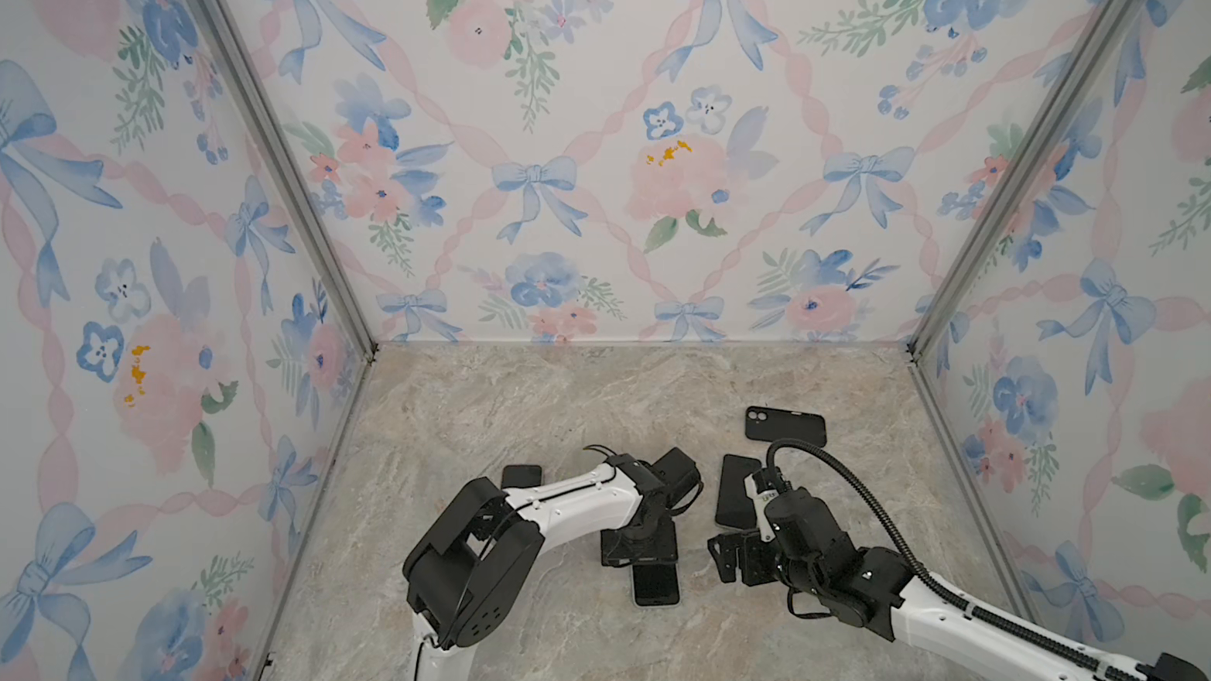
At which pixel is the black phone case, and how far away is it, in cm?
(809, 429), 110.3 cm
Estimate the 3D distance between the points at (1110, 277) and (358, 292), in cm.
125.2
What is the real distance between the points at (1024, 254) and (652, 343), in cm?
67.7
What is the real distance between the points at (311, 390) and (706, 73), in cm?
85.9
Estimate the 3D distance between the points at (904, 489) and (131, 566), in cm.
111.7
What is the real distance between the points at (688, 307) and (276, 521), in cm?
85.2
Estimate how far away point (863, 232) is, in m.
1.057
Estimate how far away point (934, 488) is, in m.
1.020
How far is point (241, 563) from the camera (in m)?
0.849
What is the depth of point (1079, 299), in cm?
85.2
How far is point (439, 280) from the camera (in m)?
1.147
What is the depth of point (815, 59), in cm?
84.1
